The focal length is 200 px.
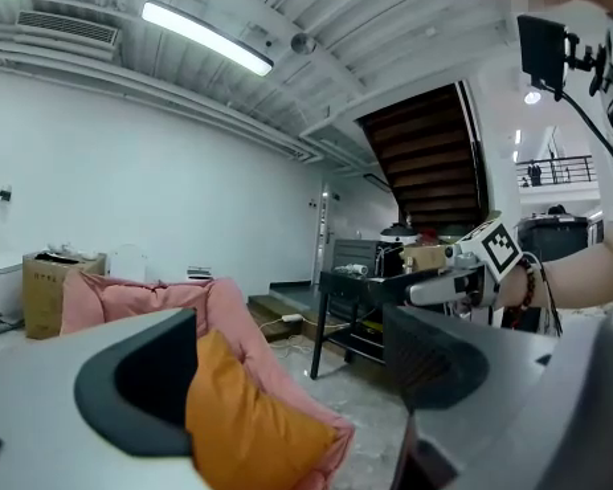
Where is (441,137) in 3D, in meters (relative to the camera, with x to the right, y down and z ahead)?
(1.676, -1.242, 1.982)

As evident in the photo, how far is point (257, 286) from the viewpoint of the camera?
114.83 inches

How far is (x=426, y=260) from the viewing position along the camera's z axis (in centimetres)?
138.1

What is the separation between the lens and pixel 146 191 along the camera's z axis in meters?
1.819

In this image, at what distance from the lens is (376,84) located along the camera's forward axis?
5.568 feet

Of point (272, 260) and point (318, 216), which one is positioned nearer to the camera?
point (272, 260)

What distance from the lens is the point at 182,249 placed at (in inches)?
85.32

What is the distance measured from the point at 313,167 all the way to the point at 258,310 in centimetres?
267.8

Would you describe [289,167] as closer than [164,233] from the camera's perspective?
No

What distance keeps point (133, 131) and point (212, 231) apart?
1.583 m

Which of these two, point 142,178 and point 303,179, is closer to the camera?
point 142,178

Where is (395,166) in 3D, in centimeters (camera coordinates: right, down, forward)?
(132.2, -111.8, 268.2)

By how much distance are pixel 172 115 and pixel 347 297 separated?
2811mm

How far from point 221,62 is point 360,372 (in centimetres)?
329.9

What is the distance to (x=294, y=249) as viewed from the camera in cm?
340.2

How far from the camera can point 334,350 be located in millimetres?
1920

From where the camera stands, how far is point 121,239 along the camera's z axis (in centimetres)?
168.8

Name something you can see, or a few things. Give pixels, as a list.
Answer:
- pillow (254, 435)
